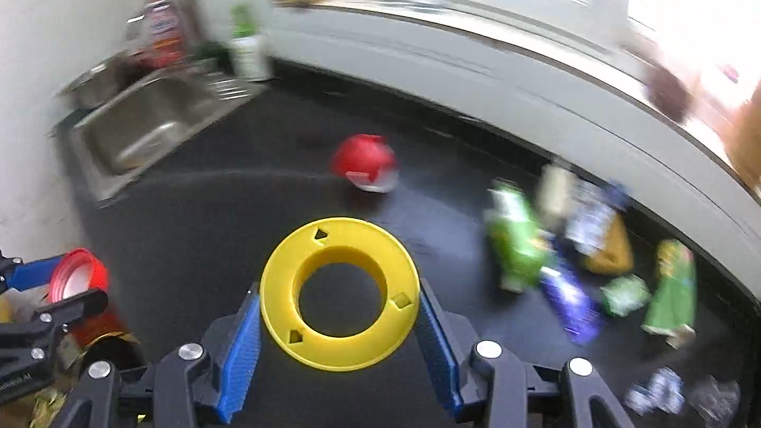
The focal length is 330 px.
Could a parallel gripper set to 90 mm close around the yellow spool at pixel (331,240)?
Yes.
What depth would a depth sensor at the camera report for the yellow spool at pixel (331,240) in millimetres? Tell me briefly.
Looking through the camera, the yellow spool at pixel (331,240) is about 118 mm away.
